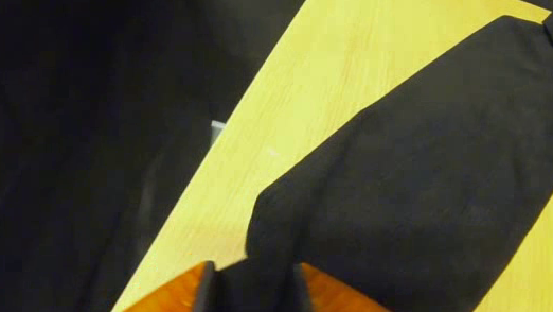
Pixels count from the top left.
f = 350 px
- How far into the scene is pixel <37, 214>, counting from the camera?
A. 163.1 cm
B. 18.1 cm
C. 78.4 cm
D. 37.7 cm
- D.
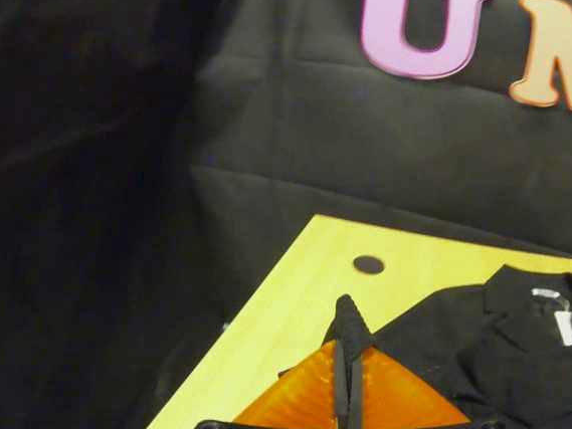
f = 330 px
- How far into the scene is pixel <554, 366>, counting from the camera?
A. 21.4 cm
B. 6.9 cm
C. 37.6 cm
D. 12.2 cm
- A.
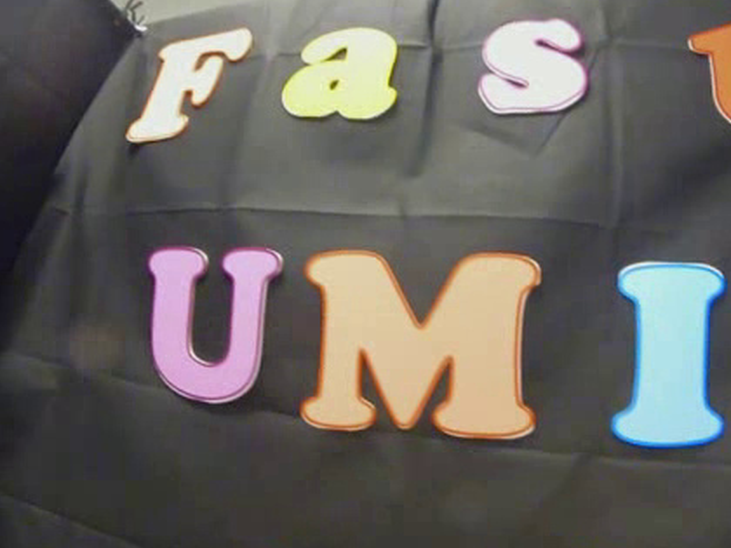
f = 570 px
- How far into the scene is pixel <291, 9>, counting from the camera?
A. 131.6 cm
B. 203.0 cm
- A.
